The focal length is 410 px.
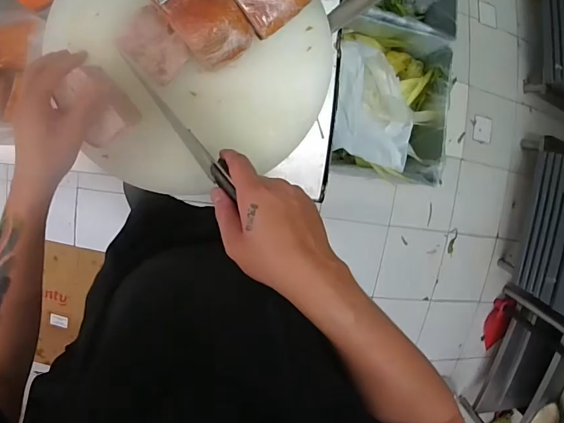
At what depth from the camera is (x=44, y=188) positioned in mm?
354

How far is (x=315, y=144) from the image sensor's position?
61.3 cm

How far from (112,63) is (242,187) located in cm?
24.3

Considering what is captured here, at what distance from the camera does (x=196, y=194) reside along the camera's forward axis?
50.1cm

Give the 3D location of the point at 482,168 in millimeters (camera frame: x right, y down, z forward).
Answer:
(876, -168, 1596)

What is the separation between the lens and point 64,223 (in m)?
1.327

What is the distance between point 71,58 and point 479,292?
1810 millimetres

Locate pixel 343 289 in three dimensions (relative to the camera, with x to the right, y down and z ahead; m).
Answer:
(0.057, 0.067, 0.357)

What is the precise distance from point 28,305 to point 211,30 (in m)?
0.362

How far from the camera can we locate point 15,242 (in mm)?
345

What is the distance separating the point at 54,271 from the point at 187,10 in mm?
1298

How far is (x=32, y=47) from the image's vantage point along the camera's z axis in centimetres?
44.4

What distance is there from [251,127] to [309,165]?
0.160m

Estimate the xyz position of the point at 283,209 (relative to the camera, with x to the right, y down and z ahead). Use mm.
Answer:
(1, -2, 361)

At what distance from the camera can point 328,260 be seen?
361mm

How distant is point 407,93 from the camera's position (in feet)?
2.871

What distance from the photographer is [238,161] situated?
0.395 meters
